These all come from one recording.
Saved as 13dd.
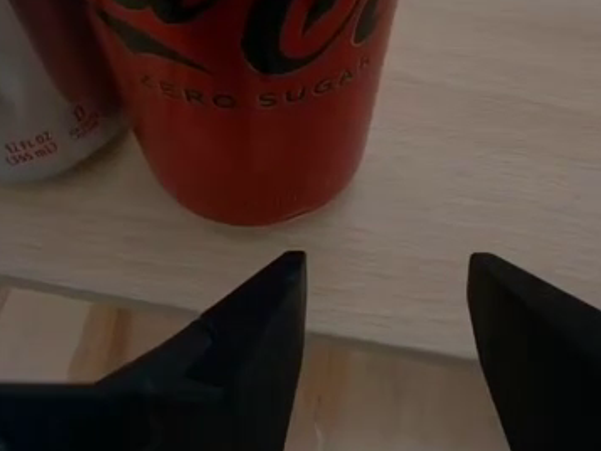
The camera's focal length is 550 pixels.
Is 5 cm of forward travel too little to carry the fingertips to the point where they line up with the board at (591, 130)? Yes.
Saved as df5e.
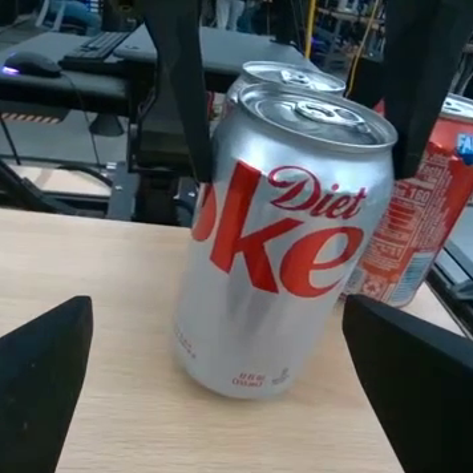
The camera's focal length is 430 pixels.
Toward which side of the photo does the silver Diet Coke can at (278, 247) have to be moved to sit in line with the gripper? Left.
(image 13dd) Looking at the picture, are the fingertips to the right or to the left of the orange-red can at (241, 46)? Right.
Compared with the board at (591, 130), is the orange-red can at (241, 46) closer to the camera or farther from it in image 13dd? Closer.
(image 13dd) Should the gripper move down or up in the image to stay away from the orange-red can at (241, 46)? Down.
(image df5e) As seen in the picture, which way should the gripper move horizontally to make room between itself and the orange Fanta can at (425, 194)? Left.
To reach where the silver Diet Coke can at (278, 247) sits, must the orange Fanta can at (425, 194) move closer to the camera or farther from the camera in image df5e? Closer.
